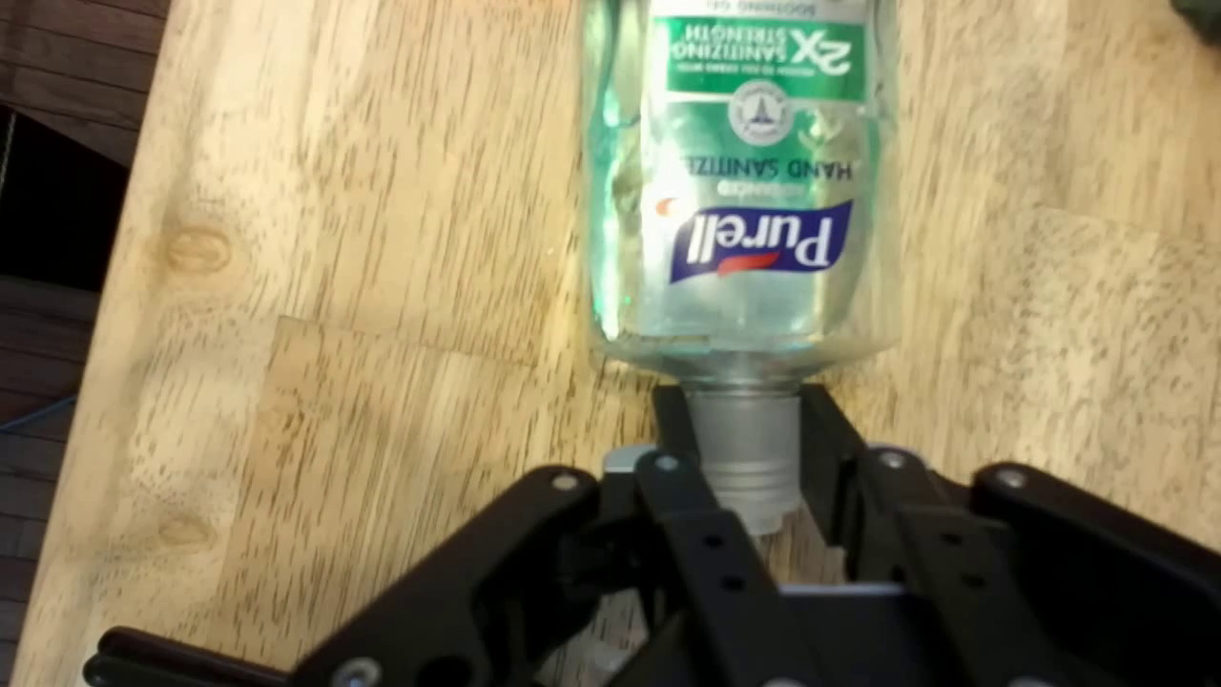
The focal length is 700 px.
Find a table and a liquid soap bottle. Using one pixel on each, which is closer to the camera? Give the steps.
Table: at (410, 239), depth ≈ 17.4 cm
Liquid soap bottle: at (749, 191), depth ≈ 14.0 cm
Depths: 14.0 < 17.4
Closer: liquid soap bottle
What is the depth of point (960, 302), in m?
0.193
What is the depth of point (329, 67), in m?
0.173
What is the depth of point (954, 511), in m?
0.104
